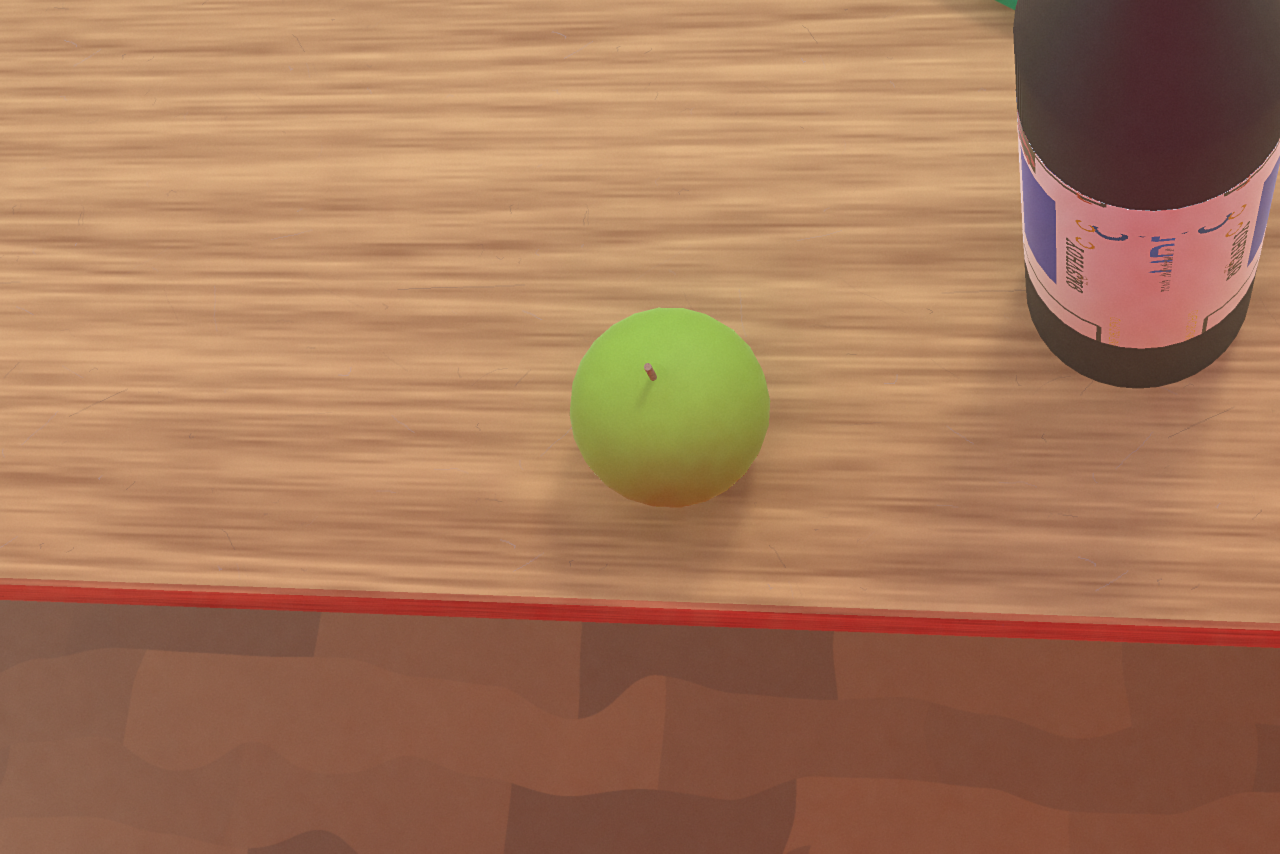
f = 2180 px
Question: How do the point at column 1176, row 466 and the point at column 1101, row 91 compare, which is closer to the camera?
Answer: the point at column 1101, row 91

Question: Depth of the point at column 637, row 371 from the viewer? (in cm) No need to be exact.
Answer: 71 cm

Question: What is the true 3D distance from the point at column 1101, row 91 to the point at column 1081, row 177? (in cm) No need to be exact.
Answer: 4 cm

Question: what is distance of the point at column 816, row 207 to the camera
(in cm) No need to be exact.
Answer: 78 cm

Question: In this image, which is closer: the point at column 1081, row 177 or the point at column 443, row 399?
Answer: the point at column 1081, row 177

Question: In this image, is the point at column 714, row 403 over 30 cm away from the camera? Yes or no?
Answer: yes

